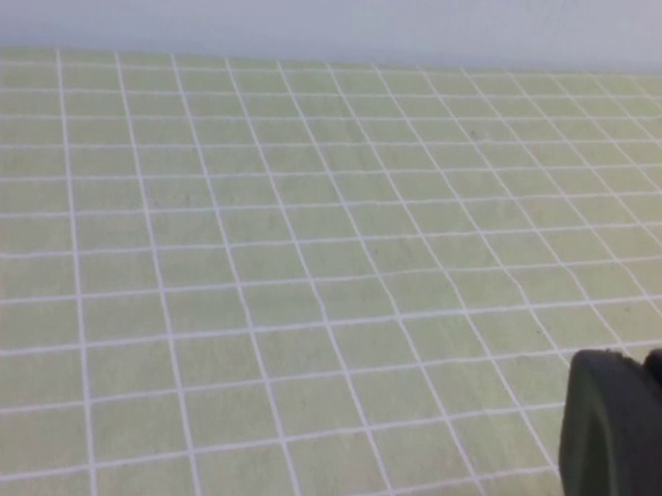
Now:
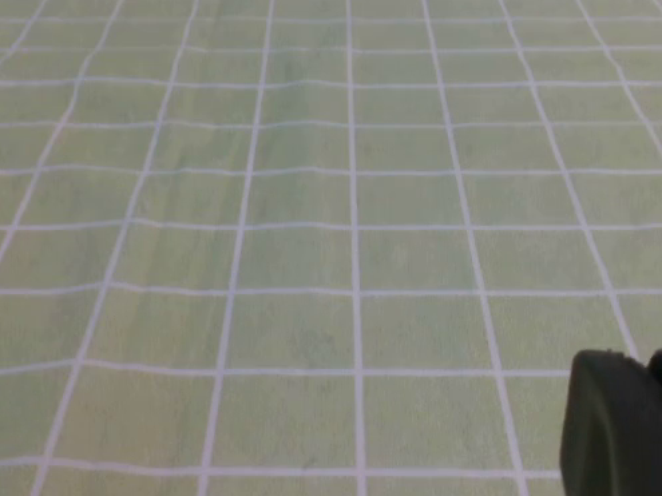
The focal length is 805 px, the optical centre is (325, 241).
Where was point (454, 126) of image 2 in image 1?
[92, 401]
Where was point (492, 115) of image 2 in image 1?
[130, 382]
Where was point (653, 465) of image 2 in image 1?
on the gripper
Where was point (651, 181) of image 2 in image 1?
[265, 453]
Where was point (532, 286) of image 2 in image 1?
out of view
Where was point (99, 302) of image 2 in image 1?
out of view
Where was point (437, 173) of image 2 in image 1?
[72, 469]
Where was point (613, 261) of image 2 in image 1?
out of view
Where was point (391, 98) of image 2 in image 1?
[30, 368]
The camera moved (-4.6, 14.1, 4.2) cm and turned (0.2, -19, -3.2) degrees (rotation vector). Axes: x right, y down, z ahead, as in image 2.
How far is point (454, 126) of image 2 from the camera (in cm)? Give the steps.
In image 1: (92, 401)
Lens distortion: small
Corrected for the turn = (92, 401) rotated by (-0.2, 19, 3.2) degrees = (357, 392)
Shift in y = 392 − 126 = 266 px
Pixels from centre = 392 − 241 = 151 px
Depth = (focal length × move down − pixels from centre × move ahead) ÷ shift = (805 × 14.1 − 151 × 4.2) ÷ 266 = (11350.5 − 634.2) ÷ 266 = 10716.3 ÷ 266 = 40.3 cm
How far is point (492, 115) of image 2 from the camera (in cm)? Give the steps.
In image 1: (130, 382)
Lens distortion: small
Corrected for the turn = (130, 382) rotated by (-0.2, 19, 3.2) degrees = (393, 378)
Shift in y = 378 − 115 = 263 px
Pixels from centre = 378 − 241 = 137 px
Depth = (focal length × move down − pixels from centre × move ahead) ÷ shift = (805 × 14.1 − 137 × 4.2) ÷ 263 = (11350.5 − 575.4) ÷ 263 = 10775.1 ÷ 263 = 41.0 cm
